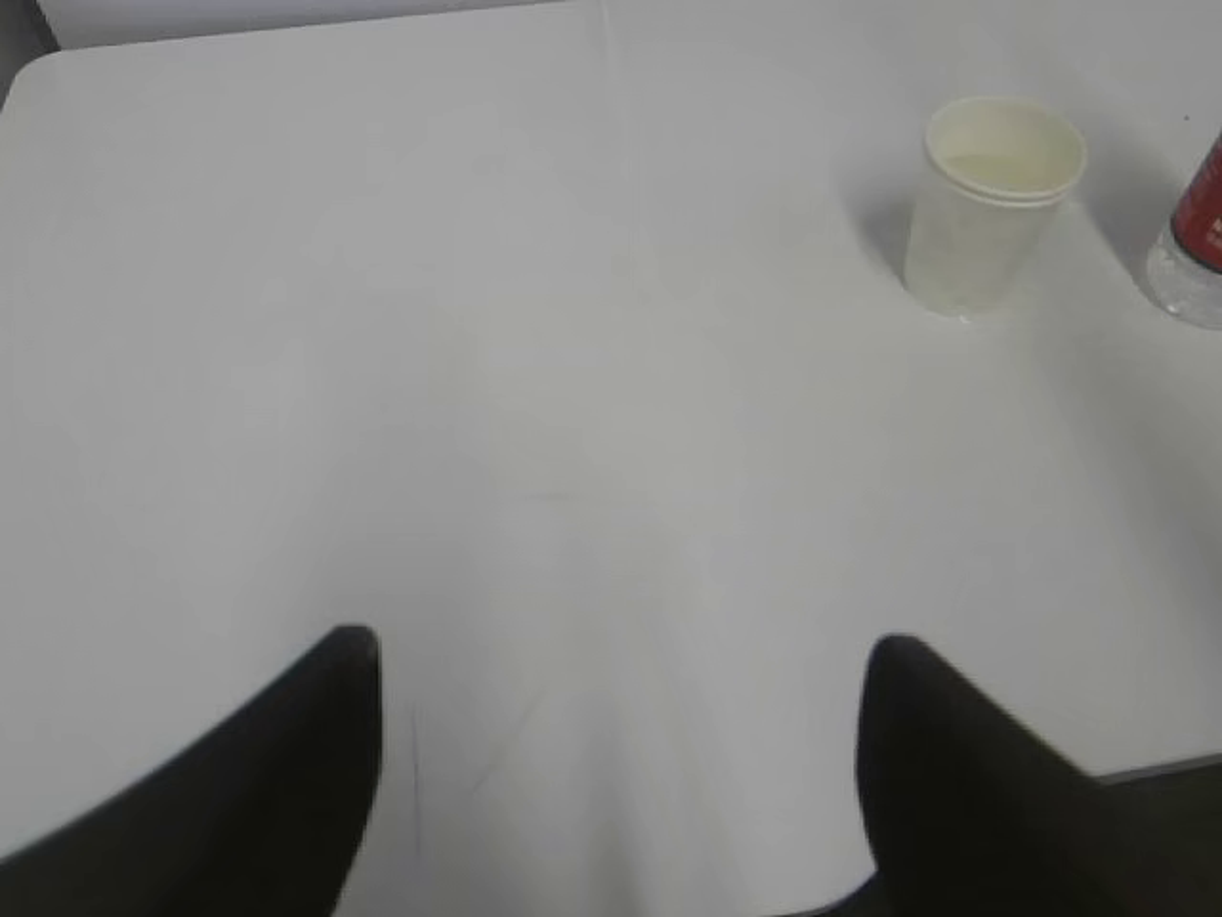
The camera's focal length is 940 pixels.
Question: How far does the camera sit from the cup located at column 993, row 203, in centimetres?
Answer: I'd say 38 centimetres.

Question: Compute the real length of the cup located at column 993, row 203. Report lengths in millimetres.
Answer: close to 96 millimetres

